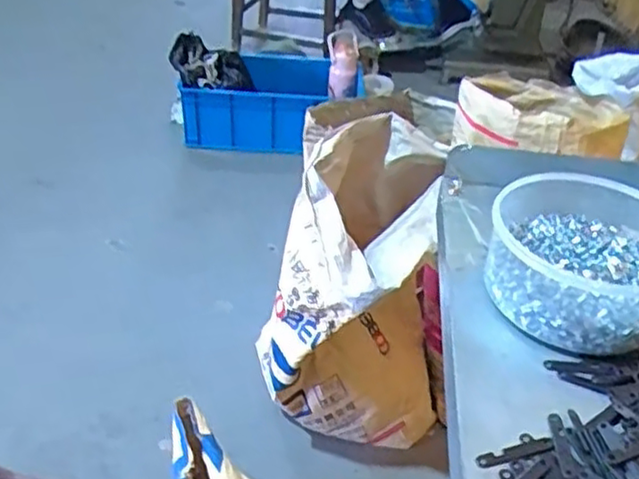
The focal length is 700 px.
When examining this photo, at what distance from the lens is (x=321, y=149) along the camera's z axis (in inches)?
44.98

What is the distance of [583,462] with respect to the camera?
0.415 m

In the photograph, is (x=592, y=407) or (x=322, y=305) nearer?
(x=592, y=407)

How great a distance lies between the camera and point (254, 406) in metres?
1.693

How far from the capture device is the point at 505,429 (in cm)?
43.5

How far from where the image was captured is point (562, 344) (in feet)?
1.605

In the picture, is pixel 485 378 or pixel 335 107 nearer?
pixel 485 378

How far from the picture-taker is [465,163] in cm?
66.9

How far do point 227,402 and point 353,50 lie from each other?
1380 millimetres

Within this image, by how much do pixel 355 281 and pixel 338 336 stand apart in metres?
0.291

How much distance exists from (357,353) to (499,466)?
0.976m

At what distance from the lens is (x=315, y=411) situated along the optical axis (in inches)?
53.38

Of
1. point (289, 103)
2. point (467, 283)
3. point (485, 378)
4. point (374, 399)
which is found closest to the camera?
point (485, 378)

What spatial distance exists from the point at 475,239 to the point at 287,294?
0.621 meters

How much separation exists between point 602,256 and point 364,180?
74.2 cm

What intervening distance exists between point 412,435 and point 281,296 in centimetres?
45.7

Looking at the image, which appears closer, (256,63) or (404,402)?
(404,402)

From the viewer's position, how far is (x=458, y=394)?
1.505ft

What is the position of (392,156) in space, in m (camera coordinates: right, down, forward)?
(0.132, -0.149, 1.252)

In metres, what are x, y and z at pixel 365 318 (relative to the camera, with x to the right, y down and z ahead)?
(0.092, 0.157, 1.380)

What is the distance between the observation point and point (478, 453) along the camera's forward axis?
1.388 ft

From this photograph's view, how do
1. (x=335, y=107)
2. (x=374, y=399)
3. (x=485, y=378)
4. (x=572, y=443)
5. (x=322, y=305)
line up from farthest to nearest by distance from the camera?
(x=335, y=107) → (x=374, y=399) → (x=322, y=305) → (x=485, y=378) → (x=572, y=443)

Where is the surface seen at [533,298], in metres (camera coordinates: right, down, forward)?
(0.152, 0.042, 0.489)
